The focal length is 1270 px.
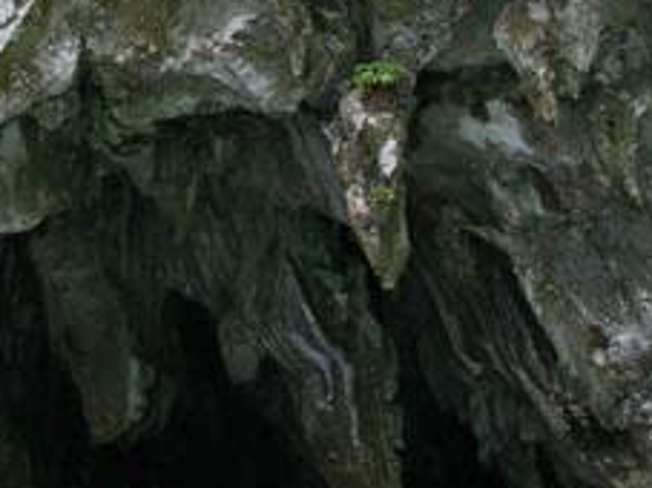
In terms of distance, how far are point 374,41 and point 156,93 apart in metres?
2.13

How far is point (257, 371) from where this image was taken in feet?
56.0

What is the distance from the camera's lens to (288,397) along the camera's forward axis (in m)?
17.1

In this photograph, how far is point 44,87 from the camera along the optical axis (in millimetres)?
11540

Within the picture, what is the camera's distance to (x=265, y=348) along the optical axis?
636 inches

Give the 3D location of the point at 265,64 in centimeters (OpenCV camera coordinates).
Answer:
(-55, -166, 1169)

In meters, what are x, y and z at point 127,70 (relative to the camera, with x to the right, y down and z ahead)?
(-1.84, -1.62, 11.68)

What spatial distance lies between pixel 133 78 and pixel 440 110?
10.5 feet

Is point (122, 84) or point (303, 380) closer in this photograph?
point (122, 84)

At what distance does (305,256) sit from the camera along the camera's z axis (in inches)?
611

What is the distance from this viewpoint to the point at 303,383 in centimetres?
1605

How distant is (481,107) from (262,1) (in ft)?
8.56

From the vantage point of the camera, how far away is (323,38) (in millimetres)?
11921

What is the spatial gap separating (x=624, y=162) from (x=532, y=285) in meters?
1.98

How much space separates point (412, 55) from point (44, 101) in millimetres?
3511

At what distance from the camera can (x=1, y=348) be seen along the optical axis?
1728cm

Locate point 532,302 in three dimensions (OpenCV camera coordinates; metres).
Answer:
(2.11, 0.59, 13.77)

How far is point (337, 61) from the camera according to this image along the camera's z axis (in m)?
12.0

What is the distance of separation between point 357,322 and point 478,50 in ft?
15.1

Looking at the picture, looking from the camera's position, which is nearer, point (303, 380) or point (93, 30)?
point (93, 30)

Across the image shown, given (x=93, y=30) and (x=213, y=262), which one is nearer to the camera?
(x=93, y=30)
